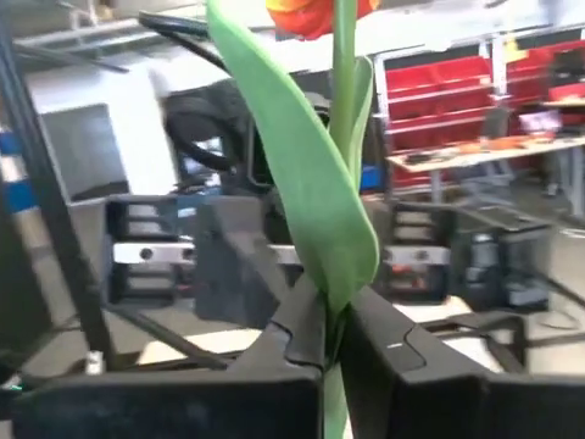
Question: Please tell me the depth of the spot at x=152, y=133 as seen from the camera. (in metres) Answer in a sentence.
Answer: The camera sees the spot at x=152, y=133 at a depth of 4.79 m.

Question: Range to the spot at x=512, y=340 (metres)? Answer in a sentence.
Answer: Measured from the camera, the spot at x=512, y=340 is 0.74 m away.

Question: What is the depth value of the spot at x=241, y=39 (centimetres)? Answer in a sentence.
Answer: The z-distance from the camera to the spot at x=241, y=39 is 8 cm.

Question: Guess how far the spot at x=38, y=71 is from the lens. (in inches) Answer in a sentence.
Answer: The estimated depth of the spot at x=38, y=71 from the camera is 175 in.

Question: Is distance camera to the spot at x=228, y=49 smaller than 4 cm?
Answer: no

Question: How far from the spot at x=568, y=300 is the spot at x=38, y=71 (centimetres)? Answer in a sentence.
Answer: Between the spot at x=38, y=71 and the spot at x=568, y=300, the distance is 542 cm.

